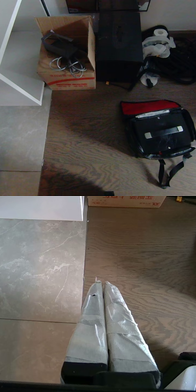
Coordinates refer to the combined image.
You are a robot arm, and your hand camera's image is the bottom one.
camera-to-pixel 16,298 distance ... 26in
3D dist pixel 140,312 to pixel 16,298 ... 19in
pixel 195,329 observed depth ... 27in
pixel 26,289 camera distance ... 27in
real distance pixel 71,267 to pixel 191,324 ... 20in
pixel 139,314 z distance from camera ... 27in
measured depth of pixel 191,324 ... 27in
